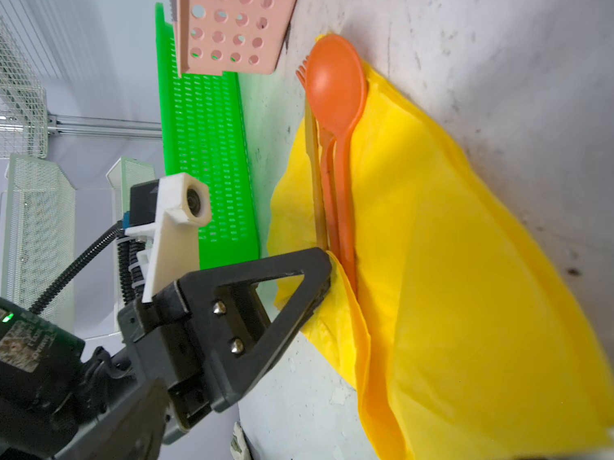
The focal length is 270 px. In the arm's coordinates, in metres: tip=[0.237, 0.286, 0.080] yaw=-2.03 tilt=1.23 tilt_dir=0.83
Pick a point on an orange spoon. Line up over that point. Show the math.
Orange spoon: pixel (335, 85)
Going straight down, the gripper lands at: (428, 347)
Error right in the image ≈ -0.059 m
Error up in the image ≈ 0.109 m
Image right, in the arm's axes = (cos(yaw), sin(yaw)) = (cos(-2.03), sin(-2.03)) = (-0.443, -0.896)
Image up, in the arm's axes = (-sin(yaw), cos(yaw)) = (0.896, -0.443)
Move = error right × image right + error up × image up = -0.059 × (-0.443, -0.896) + 0.109 × (0.896, -0.443) = (0.124, 0.005) m
Target = tip + move = (0.237, 0.286) + (0.124, 0.005) = (0.361, 0.291) m
Length of the move = √(0.124² + 0.005²) = 0.124 m
Lined up before the move (within 0.02 m)? 0.124 ≥ 0.02, so no
